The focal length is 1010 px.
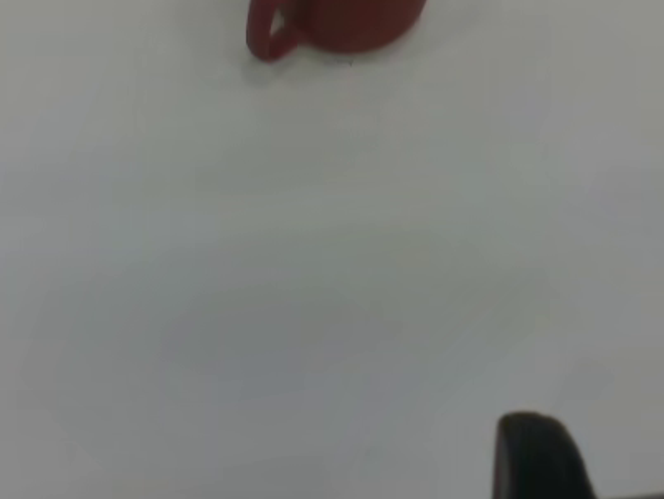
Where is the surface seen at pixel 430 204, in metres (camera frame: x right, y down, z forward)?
(0.053, -0.024, 0.539)

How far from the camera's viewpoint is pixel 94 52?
57.8 centimetres

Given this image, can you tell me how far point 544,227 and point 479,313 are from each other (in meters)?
0.062

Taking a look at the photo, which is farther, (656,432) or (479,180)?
(479,180)

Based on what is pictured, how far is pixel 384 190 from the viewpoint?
1.779 ft

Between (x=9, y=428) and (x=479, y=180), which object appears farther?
(x=479, y=180)

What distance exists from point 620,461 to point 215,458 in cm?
19.1

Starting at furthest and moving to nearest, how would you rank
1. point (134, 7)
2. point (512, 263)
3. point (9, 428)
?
1. point (134, 7)
2. point (512, 263)
3. point (9, 428)

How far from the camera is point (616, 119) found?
566 millimetres

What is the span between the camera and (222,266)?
20.47 inches

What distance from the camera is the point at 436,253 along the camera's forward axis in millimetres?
526

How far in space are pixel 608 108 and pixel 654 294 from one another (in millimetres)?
115

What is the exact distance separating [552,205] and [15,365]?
28.7cm

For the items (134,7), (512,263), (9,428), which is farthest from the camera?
(134,7)

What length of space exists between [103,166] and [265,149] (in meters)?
0.087

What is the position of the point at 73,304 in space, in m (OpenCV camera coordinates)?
(-0.129, 0.028, 0.508)

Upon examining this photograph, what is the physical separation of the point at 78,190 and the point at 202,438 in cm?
15.2

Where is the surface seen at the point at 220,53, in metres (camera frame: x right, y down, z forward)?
(-0.064, -0.112, 0.580)

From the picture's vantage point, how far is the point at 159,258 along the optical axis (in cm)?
52.1

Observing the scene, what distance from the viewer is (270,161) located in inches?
21.62

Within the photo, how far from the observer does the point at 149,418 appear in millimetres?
484

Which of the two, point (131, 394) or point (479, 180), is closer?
point (131, 394)

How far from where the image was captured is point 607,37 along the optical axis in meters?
0.593
